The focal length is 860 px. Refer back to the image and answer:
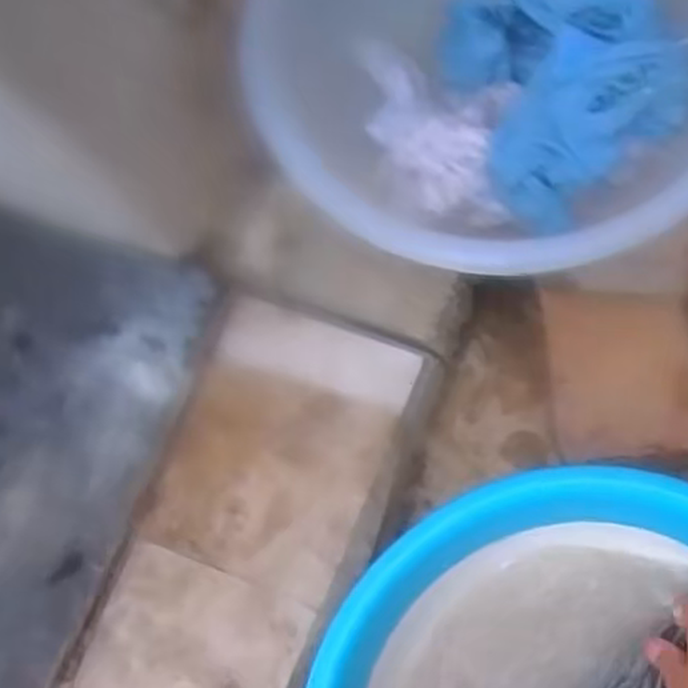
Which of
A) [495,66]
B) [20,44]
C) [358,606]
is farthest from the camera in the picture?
[495,66]

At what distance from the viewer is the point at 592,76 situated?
53.7 cm

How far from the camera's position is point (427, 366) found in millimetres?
608

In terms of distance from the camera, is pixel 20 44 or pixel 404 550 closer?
pixel 20 44

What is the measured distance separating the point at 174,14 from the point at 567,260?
0.874 feet

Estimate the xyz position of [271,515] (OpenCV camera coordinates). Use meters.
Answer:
(-0.047, 0.116, 0.582)

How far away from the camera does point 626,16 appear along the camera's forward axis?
0.556 m

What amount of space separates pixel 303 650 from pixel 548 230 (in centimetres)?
31.4

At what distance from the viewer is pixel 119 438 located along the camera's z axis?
2.057 ft

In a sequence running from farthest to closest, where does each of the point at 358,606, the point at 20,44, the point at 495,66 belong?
1. the point at 495,66
2. the point at 358,606
3. the point at 20,44

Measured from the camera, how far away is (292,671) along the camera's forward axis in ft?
1.776

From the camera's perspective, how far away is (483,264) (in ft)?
1.878

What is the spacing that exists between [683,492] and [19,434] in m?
0.452

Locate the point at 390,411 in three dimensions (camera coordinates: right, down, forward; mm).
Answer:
(32, 46, 587)

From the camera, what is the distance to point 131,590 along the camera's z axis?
0.591 metres

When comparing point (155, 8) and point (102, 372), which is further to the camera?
point (102, 372)

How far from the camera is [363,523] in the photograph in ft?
1.863

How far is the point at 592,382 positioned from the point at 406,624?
217mm

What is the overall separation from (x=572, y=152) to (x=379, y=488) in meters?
0.246

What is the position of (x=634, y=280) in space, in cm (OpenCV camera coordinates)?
(21.2, -4.6, 62.0)

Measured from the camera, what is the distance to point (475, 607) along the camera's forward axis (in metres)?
0.578

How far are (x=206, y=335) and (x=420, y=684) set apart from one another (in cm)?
28.6

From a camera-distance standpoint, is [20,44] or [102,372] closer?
[20,44]
